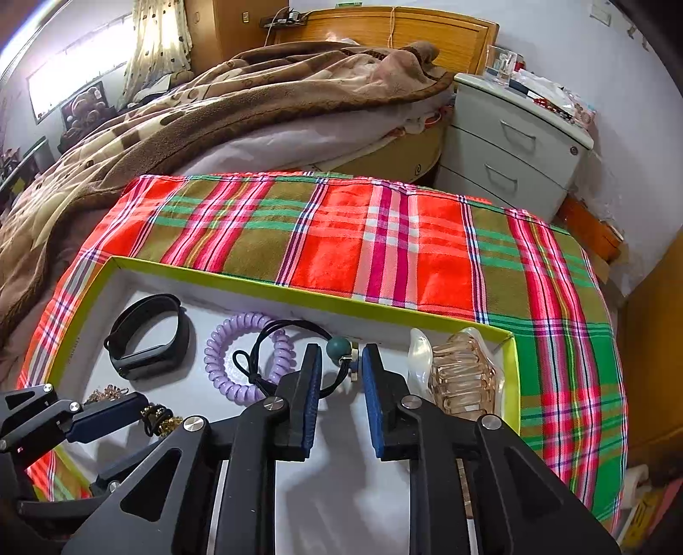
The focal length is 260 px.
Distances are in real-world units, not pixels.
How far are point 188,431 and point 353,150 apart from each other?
0.540 m

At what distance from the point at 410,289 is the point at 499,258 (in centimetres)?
8.7

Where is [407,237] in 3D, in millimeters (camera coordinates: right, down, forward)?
(51, -37, 190)

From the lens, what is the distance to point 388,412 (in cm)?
7.3

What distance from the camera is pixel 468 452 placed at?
60 millimetres

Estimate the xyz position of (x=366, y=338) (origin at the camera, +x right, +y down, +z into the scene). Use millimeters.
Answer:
(14, 28, 140)

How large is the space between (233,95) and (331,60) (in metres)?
0.577

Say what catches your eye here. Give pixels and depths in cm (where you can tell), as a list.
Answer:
- gold-beaded black tie (160,416)
- brown blanket (214,107): 34.9 cm
- black wristband (147,335): 14.2 cm
- purple coil hair tie (239,363)
- green bead (340,348): 13.2 cm
- grey nightstand (517,145): 48.8 cm

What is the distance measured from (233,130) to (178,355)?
15.12 inches

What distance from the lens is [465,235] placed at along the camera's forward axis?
195mm

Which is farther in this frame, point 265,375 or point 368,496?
point 265,375

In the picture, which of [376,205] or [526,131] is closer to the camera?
[376,205]

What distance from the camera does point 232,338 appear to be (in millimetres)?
142

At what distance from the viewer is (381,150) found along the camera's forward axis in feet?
1.812

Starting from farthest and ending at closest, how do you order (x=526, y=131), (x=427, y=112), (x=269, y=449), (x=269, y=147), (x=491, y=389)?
(x=427, y=112), (x=526, y=131), (x=269, y=147), (x=491, y=389), (x=269, y=449)

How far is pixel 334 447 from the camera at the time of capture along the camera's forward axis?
0.370ft

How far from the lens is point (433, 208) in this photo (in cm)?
20.9

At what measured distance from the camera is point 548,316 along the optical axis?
0.152 meters
